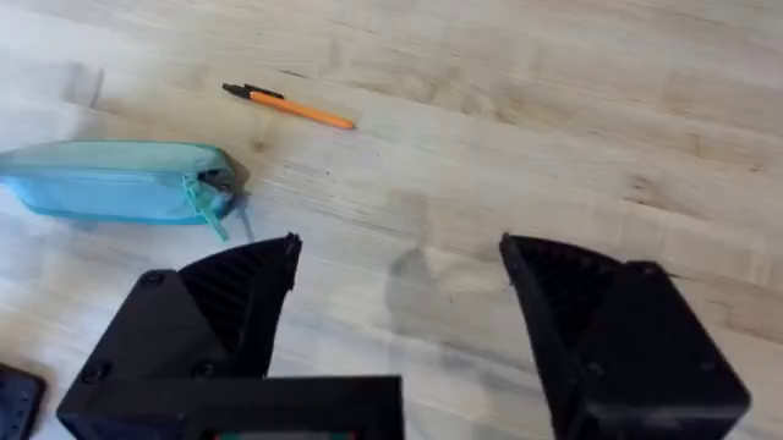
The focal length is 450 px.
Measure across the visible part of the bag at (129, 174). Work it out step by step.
Actual size: about 7.9 cm
Endpoints: (123, 221), (134, 141)
Apparent size = sqrt((134 - 123)^2 + (221 - 141)^2) = 81 px
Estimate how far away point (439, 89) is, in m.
0.45
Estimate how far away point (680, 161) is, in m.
0.42
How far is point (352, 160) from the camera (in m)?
0.45
